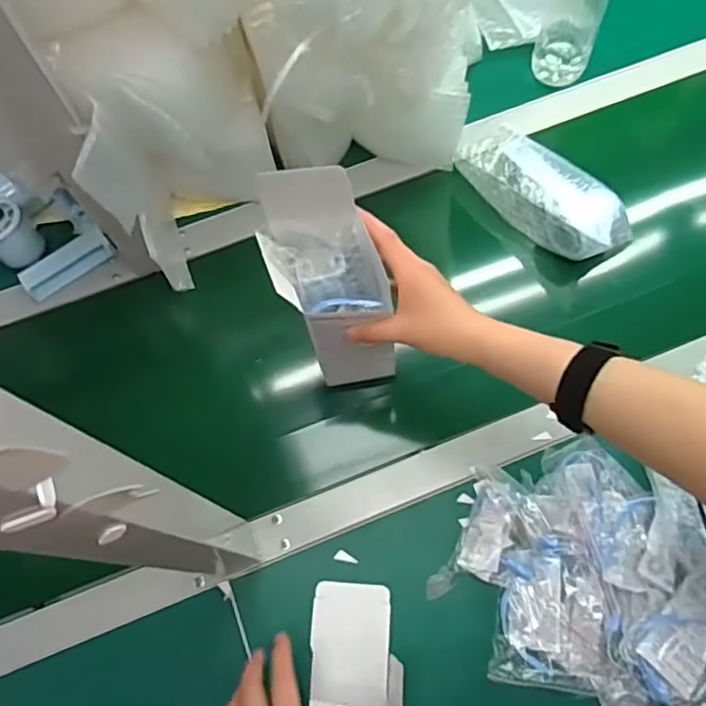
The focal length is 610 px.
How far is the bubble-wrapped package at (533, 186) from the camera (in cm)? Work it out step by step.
Edges: (463, 144), (622, 249)
Real size ≈ 21.0 cm
Size in the image = √((622 − 463)² + (249 − 144)²) = 191 px
Depth = focal length × real size / size in the image = 610 × 21.0 / 191 = 67.1 cm
